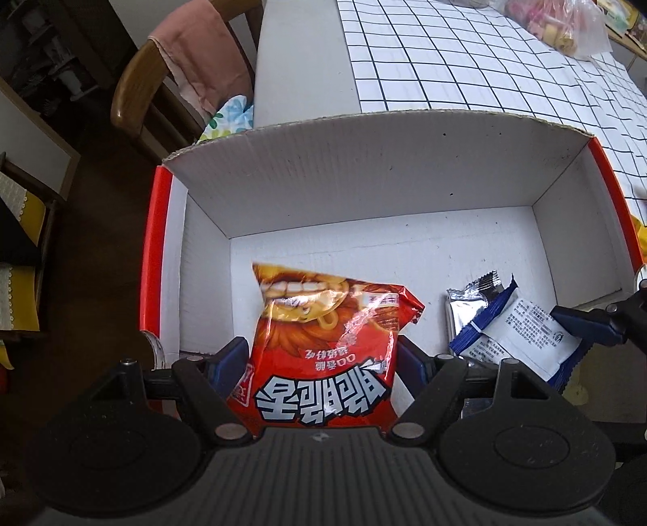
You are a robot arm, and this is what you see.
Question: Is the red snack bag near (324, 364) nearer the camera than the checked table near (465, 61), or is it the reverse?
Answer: red snack bag

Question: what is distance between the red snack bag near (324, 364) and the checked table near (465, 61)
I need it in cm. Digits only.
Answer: 40.0

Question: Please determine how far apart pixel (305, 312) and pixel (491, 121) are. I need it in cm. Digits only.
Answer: 14.5

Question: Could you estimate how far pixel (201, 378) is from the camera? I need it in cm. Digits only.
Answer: 8.4

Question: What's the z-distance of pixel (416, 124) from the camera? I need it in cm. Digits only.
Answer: 14.3

